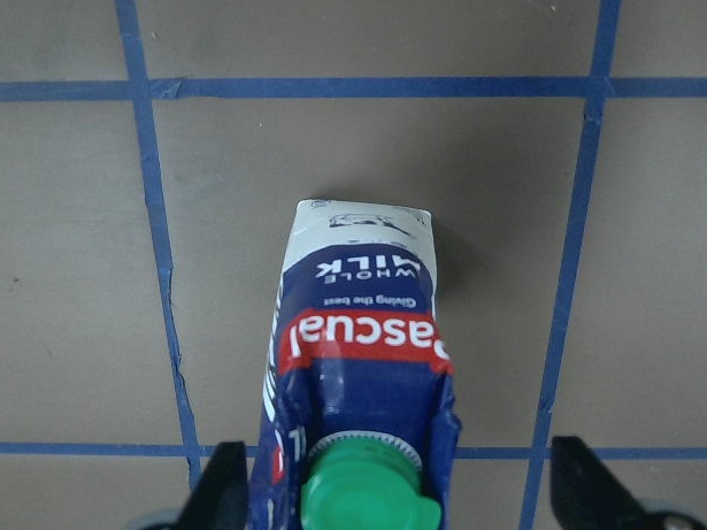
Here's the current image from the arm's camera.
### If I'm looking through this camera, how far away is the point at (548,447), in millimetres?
The camera is 357 millimetres from the point at (548,447).

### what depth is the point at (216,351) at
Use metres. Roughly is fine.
About 0.34 metres from the camera.

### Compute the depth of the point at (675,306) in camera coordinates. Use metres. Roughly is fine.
Close to 0.31 metres.

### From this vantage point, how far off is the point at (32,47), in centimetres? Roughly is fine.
About 27 centimetres.

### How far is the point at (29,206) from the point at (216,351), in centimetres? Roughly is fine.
It comes to 14 centimetres.

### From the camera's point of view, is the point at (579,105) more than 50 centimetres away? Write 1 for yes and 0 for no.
0

